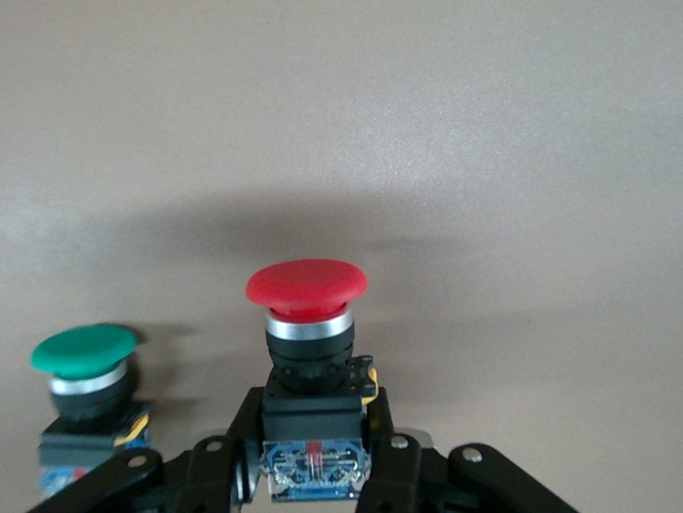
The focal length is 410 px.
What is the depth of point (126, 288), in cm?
19.3
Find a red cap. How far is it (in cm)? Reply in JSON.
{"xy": [302, 291], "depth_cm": 12.9}
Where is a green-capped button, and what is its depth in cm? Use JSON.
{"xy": [86, 352], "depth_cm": 17.2}
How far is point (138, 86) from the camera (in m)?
0.178
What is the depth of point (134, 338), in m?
0.197
